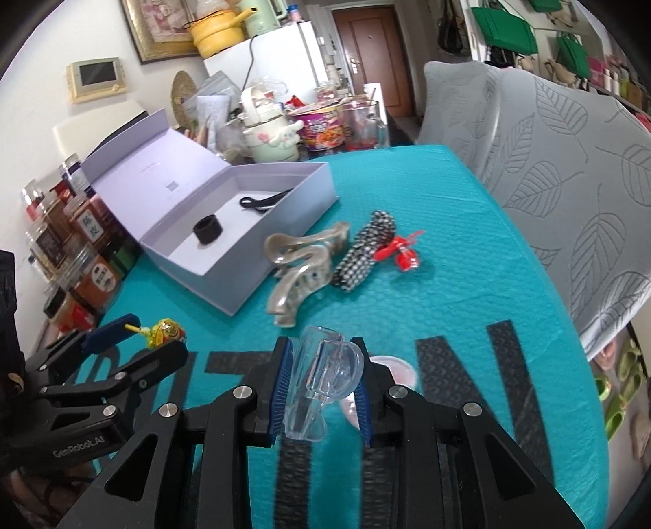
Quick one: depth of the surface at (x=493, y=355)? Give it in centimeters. 14.7 cm
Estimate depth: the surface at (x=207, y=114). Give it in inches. 21.1 in
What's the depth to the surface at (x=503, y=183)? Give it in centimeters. 34.8 cm
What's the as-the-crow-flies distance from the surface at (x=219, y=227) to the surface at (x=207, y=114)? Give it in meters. 0.448 m
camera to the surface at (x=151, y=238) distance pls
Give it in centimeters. 33.0 cm
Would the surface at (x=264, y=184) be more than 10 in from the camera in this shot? Yes
